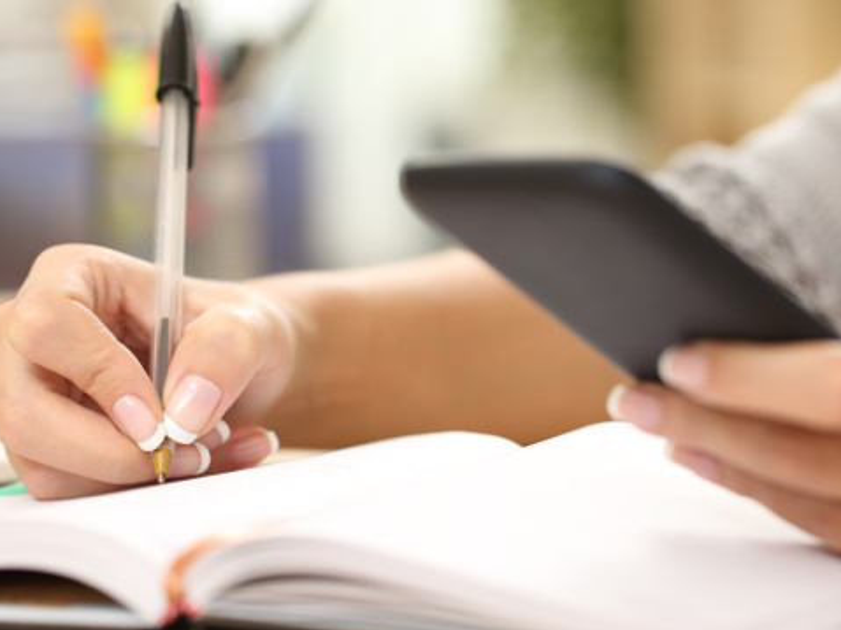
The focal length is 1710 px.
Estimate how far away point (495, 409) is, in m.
0.719
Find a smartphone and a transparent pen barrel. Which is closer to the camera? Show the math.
Smartphone: pixel (606, 255), depth: about 42.6 cm
Transparent pen barrel: pixel (169, 230), depth: about 56.4 cm
Compare the depths: 42.6 < 56.4
Closer: smartphone
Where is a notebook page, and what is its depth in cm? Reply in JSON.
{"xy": [597, 555], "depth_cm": 44.7}
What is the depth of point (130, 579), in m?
0.445
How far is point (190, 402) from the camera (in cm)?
52.4
